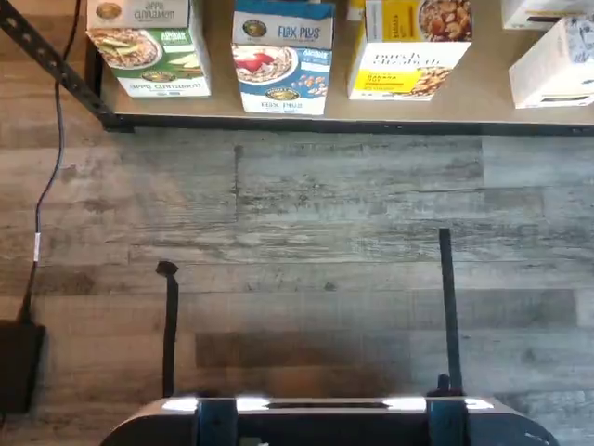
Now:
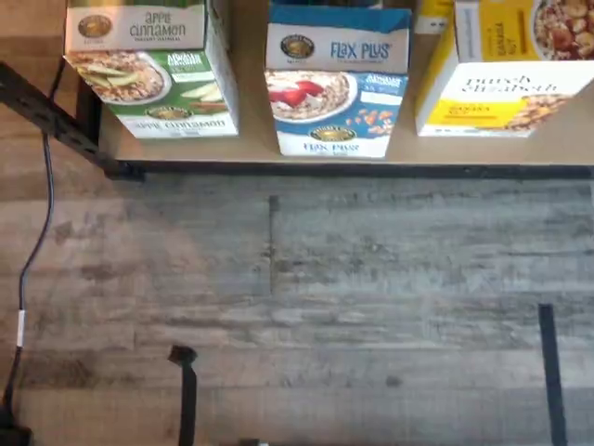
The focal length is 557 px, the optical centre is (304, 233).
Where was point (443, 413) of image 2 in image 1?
[366, 309]
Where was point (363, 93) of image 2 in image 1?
[302, 63]
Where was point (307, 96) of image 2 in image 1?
[262, 64]
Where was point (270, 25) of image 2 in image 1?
[235, 12]
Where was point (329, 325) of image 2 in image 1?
[282, 245]
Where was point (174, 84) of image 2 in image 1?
[164, 53]
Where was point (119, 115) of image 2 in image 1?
[119, 78]
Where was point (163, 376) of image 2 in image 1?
[151, 285]
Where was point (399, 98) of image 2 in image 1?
[328, 67]
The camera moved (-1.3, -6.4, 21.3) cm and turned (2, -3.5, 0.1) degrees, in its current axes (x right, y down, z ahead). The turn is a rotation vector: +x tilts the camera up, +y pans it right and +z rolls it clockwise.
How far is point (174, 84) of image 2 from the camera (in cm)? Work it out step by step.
Same point in image 1: (164, 53)
Lens distortion: small
With the camera's turn undone = (164, 53) rotated by (-2, 3.5, -0.1) degrees = (201, 77)
Disparity in x = 201 - 174 = 27 px
Pixels from centre = 201 - 304 = -103 px
Depth = (focal length * move right - pixels from centre * move ahead) / disparity = (557 * (-1.3) - (-103) * 21.3) / 27 = (-724.1 - (-2193.9)) / 27 = 1469.8 / 27 = 54.4 cm
